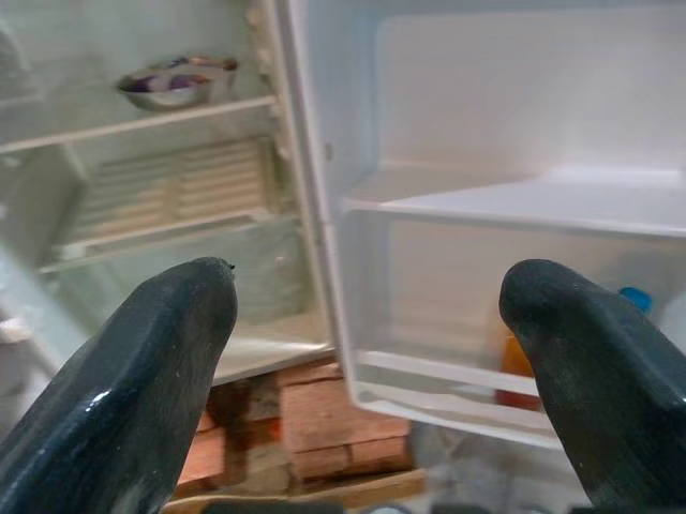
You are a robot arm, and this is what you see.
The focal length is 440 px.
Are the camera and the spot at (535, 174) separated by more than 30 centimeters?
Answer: Yes.
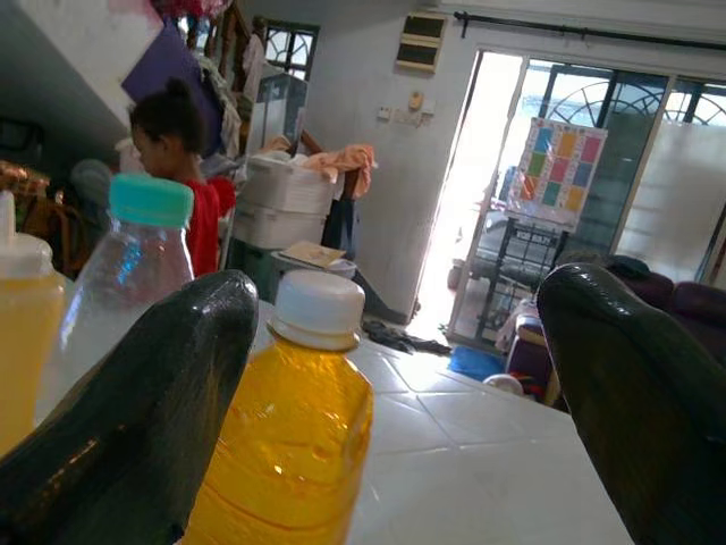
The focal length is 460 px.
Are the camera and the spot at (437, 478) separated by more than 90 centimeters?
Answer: No.
